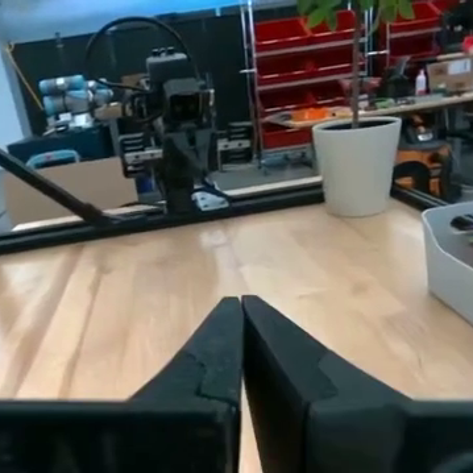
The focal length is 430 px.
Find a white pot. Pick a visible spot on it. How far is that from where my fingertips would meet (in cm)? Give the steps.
Where the fingertips would meet: at (236, 312), depth ≈ 10.9 cm
White pot: at (353, 150), depth ≈ 64.1 cm
Forward = object depth − fingertip depth = 64.1 − 10.9 = 53.2 cm
Right of the fingertips ≈ 22.9 cm
Down from the fingertips ≈ -15.3 cm
Straight-line distance = √(forward² + right² + down²) = √(53.2² + 22.9² + (-15.3)²) = 59.9 cm
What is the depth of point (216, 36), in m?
3.890
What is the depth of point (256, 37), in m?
3.947
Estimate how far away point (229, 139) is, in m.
0.581
